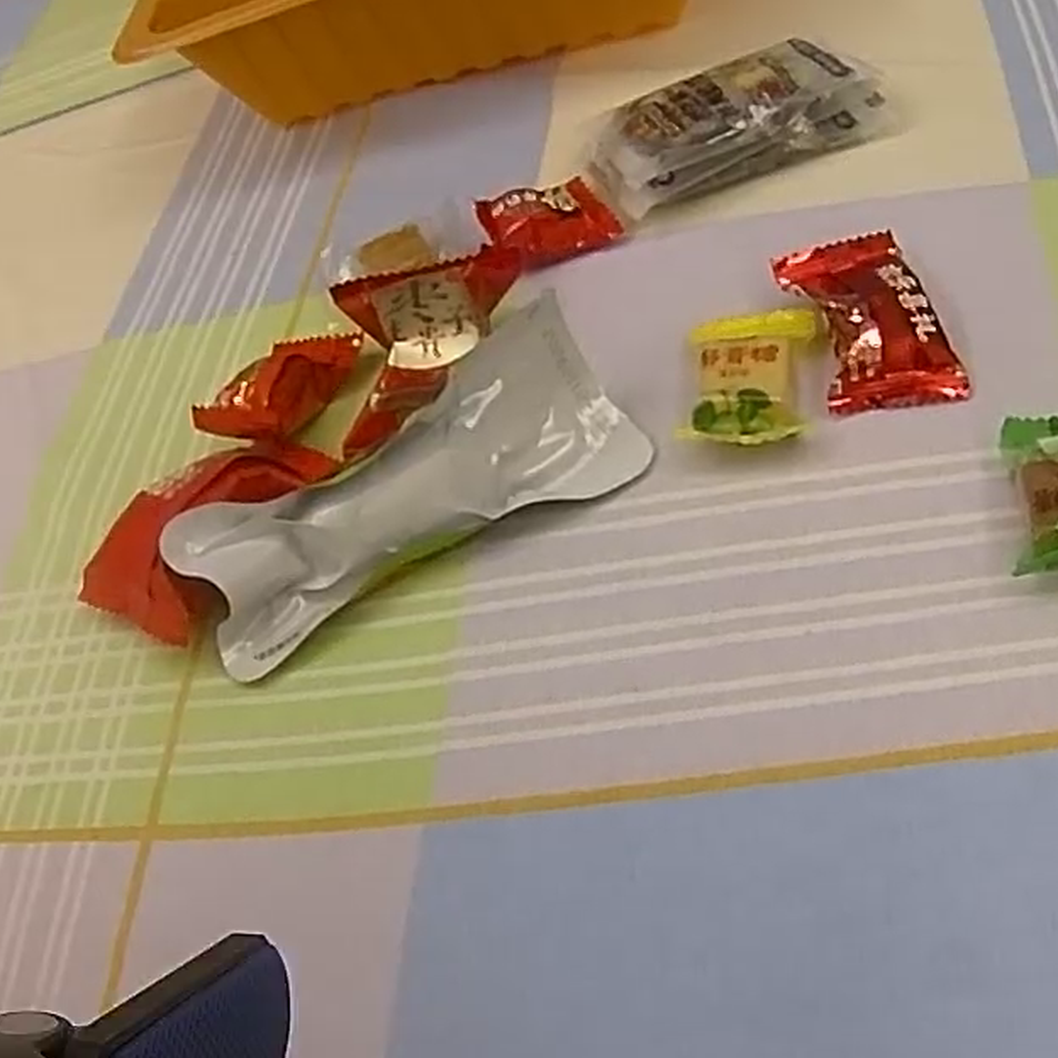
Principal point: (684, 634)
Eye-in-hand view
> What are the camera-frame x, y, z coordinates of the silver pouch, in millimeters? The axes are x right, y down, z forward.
(-61, -36, 285)
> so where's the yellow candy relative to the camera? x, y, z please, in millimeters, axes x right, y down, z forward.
(11, -63, 294)
